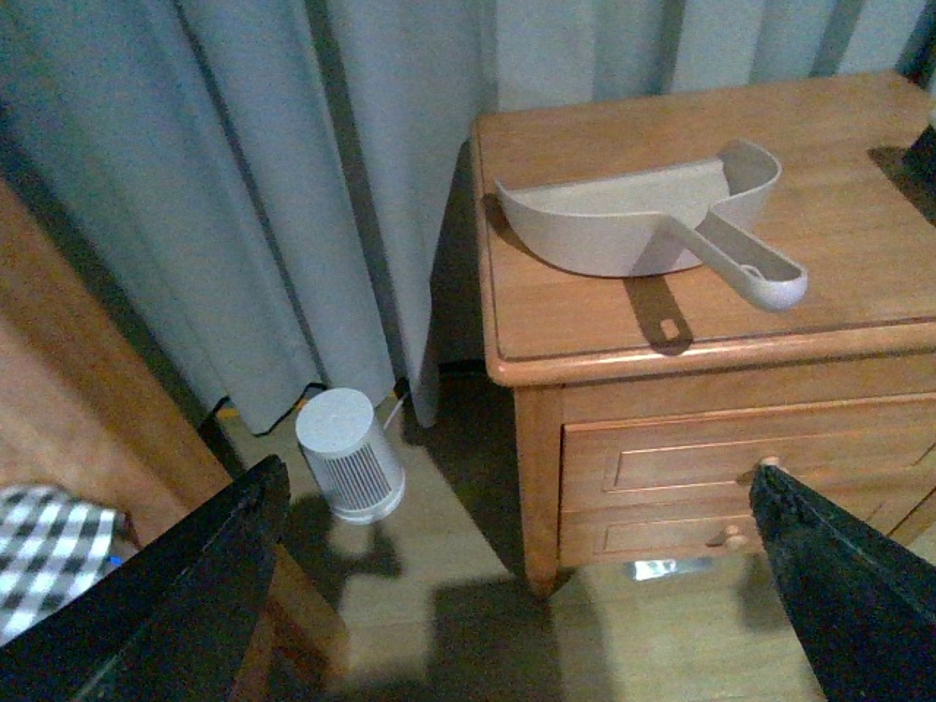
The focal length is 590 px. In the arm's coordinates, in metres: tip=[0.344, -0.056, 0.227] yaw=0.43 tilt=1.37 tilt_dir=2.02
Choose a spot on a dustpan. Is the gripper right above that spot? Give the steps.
Dustpan: pixel (664, 220)
Going straight down, the gripper lands: below the image
Offset right in the image ≈ 0.113 m
Offset up in the image ≈ 0.292 m
Image right, in the arm's axes = (cos(yaw), sin(yaw)) = (cos(0.43), sin(0.43)) = (0.909, 0.417)
Image up, in the arm's axes = (-sin(yaw), cos(yaw)) = (-0.417, 0.909)
Move = offset right × image right + offset up × image up = 0.113 × (0.909, 0.417) + 0.292 × (-0.417, 0.909) = (-0.019, 0.313) m
New position = tip + move = (0.344, -0.056) + (-0.019, 0.313) = (0.325, 0.257) m
Distance to move = √((-0.019)² + 0.313²) = 0.314 m
Lined up (within 0.02 m)? 0.314 ≥ 0.02, so no
